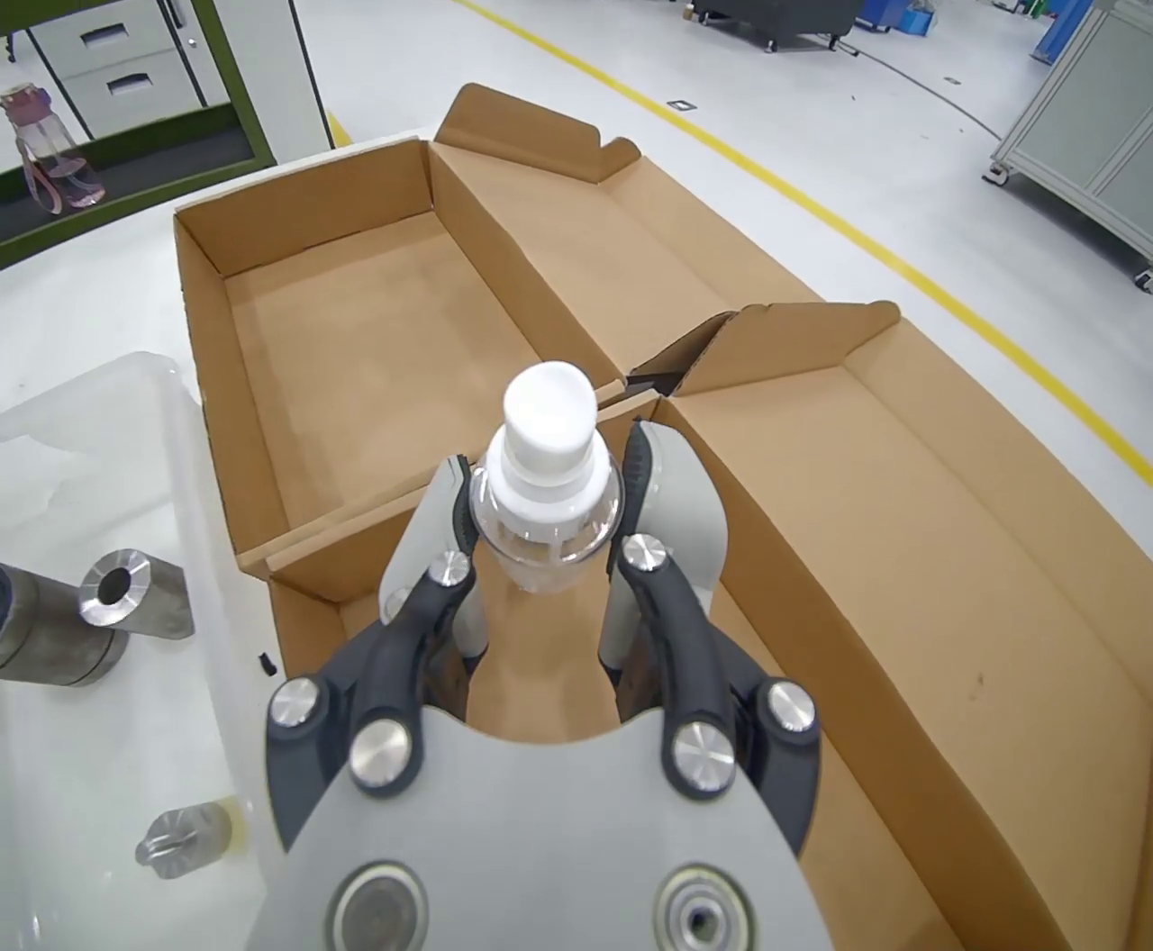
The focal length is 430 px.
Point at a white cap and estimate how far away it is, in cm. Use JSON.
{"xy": [550, 424], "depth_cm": 8.1}
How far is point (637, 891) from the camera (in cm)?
4.6
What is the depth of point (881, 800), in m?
0.194
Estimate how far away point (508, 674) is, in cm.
23.0
